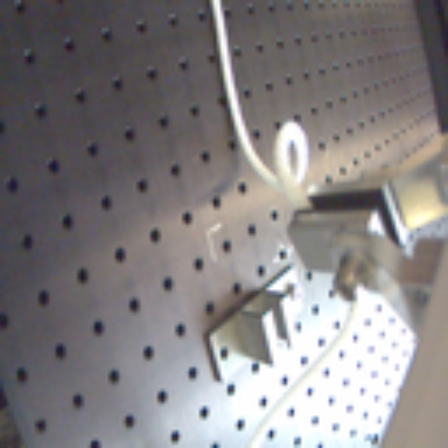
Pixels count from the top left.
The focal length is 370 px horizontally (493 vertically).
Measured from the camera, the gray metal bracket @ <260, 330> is 24.4 cm away.
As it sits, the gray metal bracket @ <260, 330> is 2.9 cm tall.
